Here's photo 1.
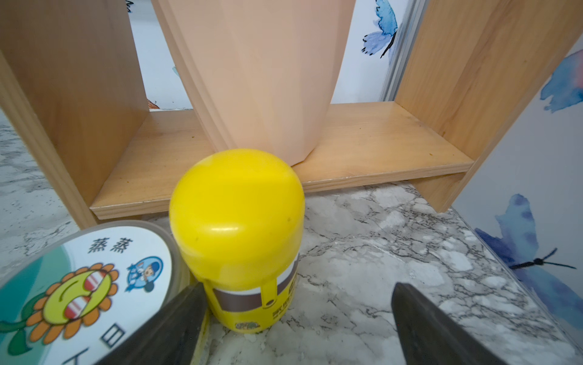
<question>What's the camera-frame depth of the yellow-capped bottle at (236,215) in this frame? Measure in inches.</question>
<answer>The yellow-capped bottle at (236,215) has a depth from the camera of 3.6 inches.</answer>
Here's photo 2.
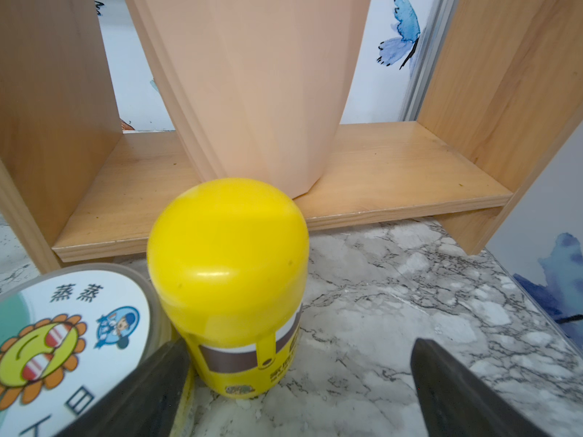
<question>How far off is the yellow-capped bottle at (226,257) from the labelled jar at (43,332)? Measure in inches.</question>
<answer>A straight line from the labelled jar at (43,332) to the yellow-capped bottle at (226,257) would be 3.2 inches long.</answer>
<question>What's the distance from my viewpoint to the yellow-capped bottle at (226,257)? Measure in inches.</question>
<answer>The range from the camera to the yellow-capped bottle at (226,257) is 3.6 inches.</answer>
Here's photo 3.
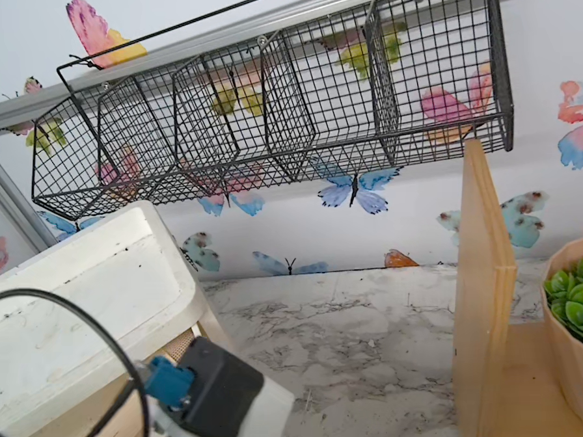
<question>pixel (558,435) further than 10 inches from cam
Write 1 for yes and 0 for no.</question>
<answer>1</answer>
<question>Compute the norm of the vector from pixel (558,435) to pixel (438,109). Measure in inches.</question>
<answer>Taking depth into account, pixel (558,435) and pixel (438,109) are 13.7 inches apart.</answer>
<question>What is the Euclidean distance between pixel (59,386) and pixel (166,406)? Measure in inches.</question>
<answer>The estimated distance from pixel (166,406) to pixel (59,386) is 9.9 inches.</answer>
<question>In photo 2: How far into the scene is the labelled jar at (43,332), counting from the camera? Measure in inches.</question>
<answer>The labelled jar at (43,332) has a depth from the camera of 3.9 inches.</answer>
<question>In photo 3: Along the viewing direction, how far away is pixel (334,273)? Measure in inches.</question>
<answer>The scene depth at pixel (334,273) is 29.8 inches.</answer>
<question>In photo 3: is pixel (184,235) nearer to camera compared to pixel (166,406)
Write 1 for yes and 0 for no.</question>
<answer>0</answer>
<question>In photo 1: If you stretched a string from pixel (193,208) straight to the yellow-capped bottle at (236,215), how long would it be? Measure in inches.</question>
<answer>The actual distance between pixel (193,208) and the yellow-capped bottle at (236,215) is close to 0.8 inches.</answer>
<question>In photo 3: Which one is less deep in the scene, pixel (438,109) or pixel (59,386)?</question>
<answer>Of pixel (438,109) and pixel (59,386), the shallower in depth is pixel (59,386).</answer>
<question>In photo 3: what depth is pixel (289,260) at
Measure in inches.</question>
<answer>Seen from the camera, pixel (289,260) lies at a depth of 31.6 inches.</answer>
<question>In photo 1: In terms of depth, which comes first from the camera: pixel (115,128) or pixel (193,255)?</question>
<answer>Of pixel (115,128) and pixel (193,255), the camera is closer to pixel (193,255).</answer>
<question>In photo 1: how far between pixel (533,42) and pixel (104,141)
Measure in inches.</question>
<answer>The straight-line distance between pixel (533,42) and pixel (104,141) is 13.6 inches.</answer>
